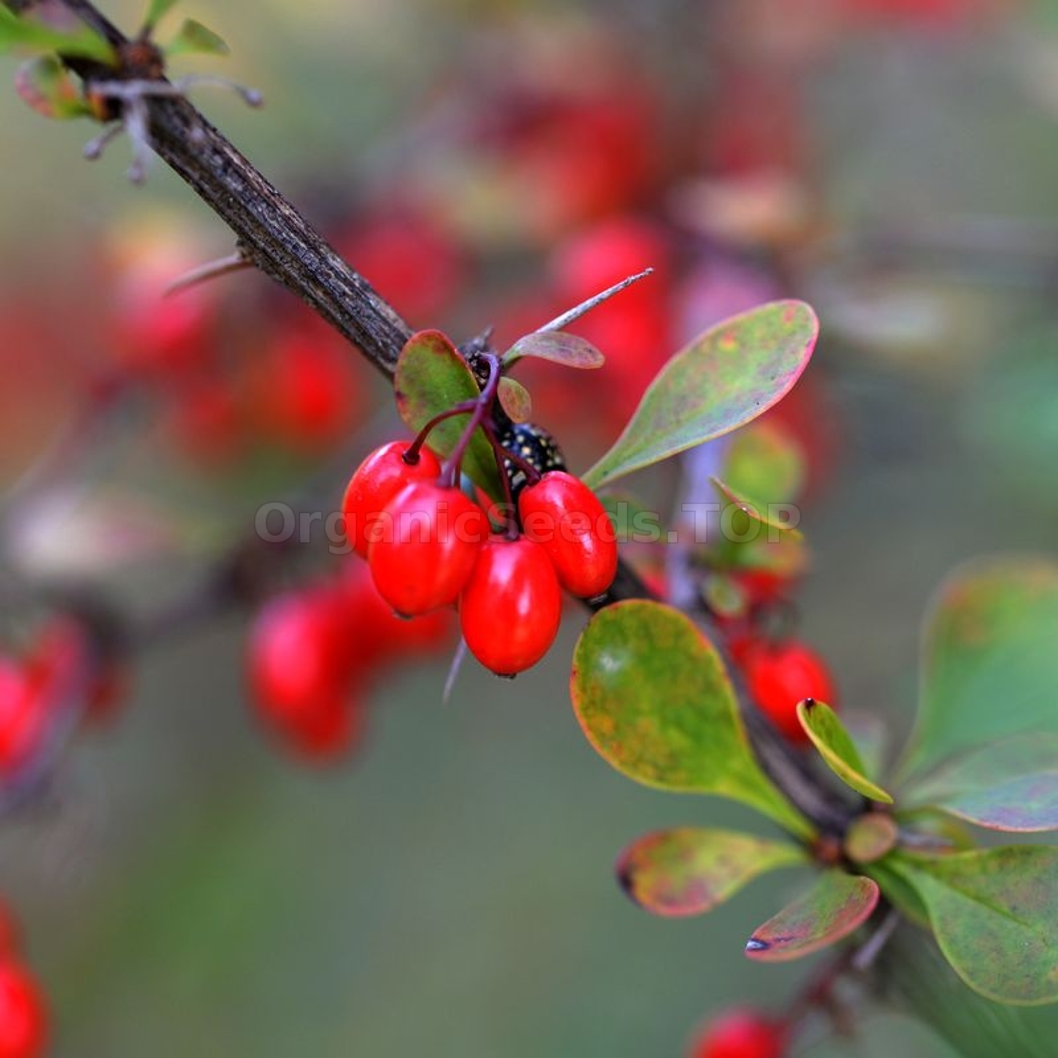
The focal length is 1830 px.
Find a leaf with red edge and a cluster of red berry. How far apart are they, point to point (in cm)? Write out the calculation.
Leaf with red edge: at (668, 708), depth ≈ 13.1 cm
Cluster of red berry: at (478, 558), depth ≈ 11.8 cm
Offset across the image ≈ 1.7 cm
Depth offset = 13.1 − 11.8 = 1.3 cm
Straight-line distance = √(offset across the image² + depth offset²) = √(1.7² + 1.3²) = 2.1 cm
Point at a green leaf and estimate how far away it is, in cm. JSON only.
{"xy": [713, 386], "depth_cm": 12.7}
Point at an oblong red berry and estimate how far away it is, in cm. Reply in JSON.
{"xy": [511, 606], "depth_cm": 11.6}
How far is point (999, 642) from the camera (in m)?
0.151
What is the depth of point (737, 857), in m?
0.135
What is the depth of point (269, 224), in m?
0.118
